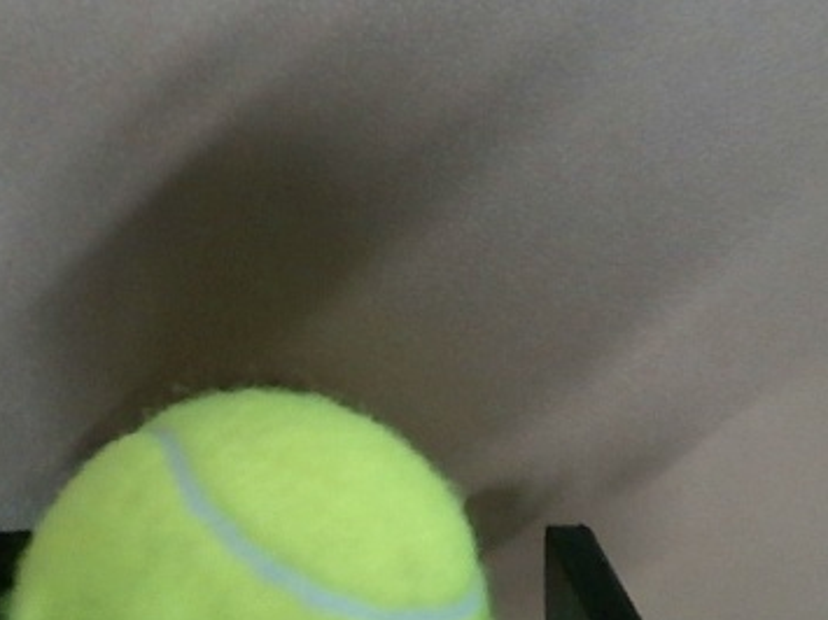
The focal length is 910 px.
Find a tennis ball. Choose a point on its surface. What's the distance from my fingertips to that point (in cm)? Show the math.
Where the fingertips would meet: at (293, 551), depth ≈ 16.4 cm
Tennis ball: at (250, 590), depth ≈ 10.9 cm
Forward = object depth - fingertip depth = 10.9 - 16.4 = -5.5 cm
Right of the fingertips ≈ -0.2 cm
Down from the fingertips ≈ -1.5 cm
Distance = √(forward² + right² + down²) = √((-5.5)² + (-0.2)² + (-1.5)²) = 5.7 cm
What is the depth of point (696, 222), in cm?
15.7
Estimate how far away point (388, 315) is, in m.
0.157
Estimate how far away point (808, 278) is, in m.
0.162
